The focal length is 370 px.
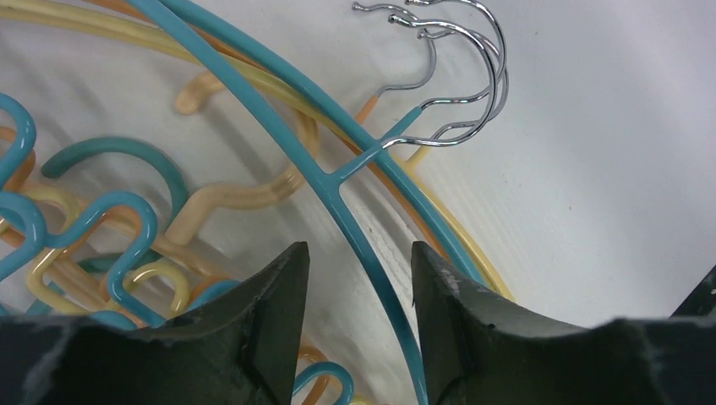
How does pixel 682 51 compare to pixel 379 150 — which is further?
pixel 682 51

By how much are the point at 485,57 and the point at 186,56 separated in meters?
0.158

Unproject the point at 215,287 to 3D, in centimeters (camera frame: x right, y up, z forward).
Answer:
(-5.5, -3.3, 14.1)

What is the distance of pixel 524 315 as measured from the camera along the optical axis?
75 mm

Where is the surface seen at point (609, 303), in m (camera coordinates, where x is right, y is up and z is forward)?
(0.161, -0.065, 0.228)

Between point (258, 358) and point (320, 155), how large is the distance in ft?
0.399

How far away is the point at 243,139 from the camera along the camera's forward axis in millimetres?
175

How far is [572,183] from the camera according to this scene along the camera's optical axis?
224 mm

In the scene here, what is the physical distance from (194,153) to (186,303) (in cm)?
6.9

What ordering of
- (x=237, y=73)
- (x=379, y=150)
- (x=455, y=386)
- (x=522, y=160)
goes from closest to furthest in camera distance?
1. (x=455, y=386)
2. (x=237, y=73)
3. (x=379, y=150)
4. (x=522, y=160)

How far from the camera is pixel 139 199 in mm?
125

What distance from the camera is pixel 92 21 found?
150 millimetres

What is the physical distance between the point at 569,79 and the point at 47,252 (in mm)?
280

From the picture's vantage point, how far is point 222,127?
17.3cm

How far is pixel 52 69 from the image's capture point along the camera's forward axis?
0.157 m

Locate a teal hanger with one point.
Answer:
(337, 182)

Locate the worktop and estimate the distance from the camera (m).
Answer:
[609,152], 0.232 m

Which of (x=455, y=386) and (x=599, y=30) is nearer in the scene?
(x=455, y=386)

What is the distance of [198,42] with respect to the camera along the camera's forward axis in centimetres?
11.9
